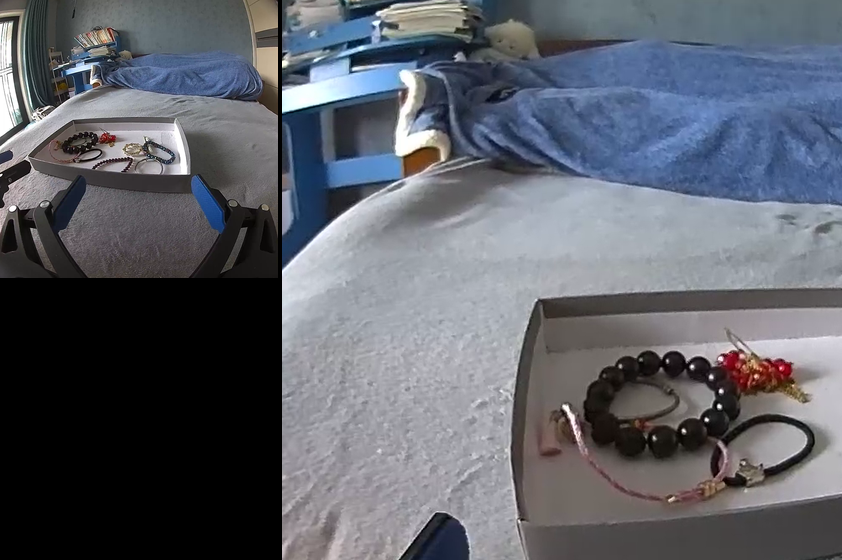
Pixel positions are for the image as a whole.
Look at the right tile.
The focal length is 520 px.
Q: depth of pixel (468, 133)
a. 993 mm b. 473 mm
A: a. 993 mm
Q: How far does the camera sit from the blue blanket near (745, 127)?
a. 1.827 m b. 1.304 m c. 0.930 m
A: c. 0.930 m
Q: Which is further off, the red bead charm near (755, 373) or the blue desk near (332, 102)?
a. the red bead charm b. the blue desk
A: b. the blue desk
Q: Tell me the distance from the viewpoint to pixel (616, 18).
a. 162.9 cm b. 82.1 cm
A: a. 162.9 cm
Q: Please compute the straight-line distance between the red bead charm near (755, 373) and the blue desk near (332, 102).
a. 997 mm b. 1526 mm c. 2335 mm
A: b. 1526 mm
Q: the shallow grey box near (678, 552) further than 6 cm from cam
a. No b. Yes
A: b. Yes
